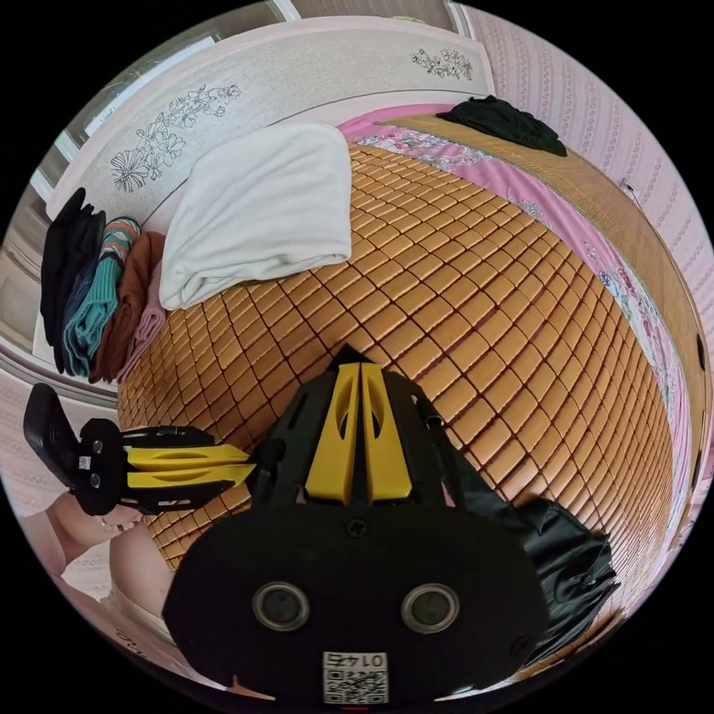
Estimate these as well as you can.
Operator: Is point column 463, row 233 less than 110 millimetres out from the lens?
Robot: No
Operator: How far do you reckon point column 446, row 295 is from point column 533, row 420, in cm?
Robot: About 15.1 centimetres
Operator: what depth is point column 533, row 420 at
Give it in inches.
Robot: About 6.0 inches
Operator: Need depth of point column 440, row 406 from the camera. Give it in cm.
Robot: About 17.3 centimetres
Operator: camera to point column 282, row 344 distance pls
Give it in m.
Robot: About 0.218 metres
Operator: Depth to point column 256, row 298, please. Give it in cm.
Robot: About 24.7 centimetres
